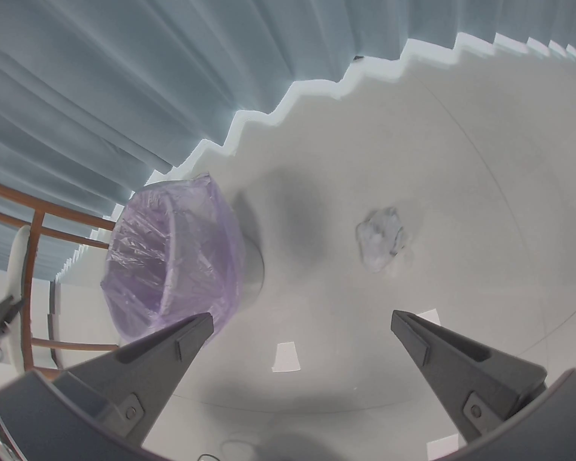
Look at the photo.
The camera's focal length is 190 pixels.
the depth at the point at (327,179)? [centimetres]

About 41.2 centimetres.

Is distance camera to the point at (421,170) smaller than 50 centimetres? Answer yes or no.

Yes.

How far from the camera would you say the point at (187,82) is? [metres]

About 0.390 metres.

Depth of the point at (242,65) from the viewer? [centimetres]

About 36.0 centimetres.

